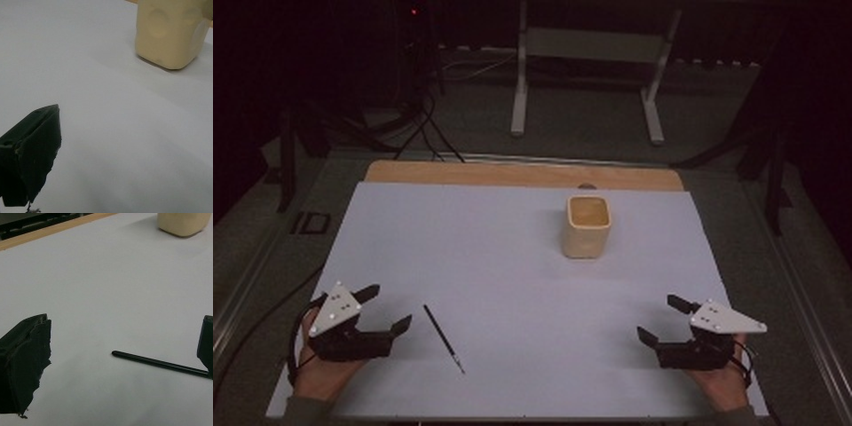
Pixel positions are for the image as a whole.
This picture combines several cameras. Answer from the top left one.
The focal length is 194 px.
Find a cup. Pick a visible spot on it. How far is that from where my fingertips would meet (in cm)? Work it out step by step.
Where the fingertips would meet: at (135, 117), depth ~ 11.2 cm
Cup: at (172, 31), depth ~ 22.9 cm
Forward = object depth - fingertip depth = 22.9 - 11.2 = 11.7 cm
Right of the fingertips ~ 5.4 cm
Down from the fingertips ~ -9.6 cm
Straight-line distance = sqrt(forward**2 + right**2 + down**2) = sqrt(11.7**2 + 5.4**2 + (-9.6)**2) = 16.1 cm
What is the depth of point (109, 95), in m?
0.234
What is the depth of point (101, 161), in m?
0.172
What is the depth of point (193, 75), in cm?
26.6
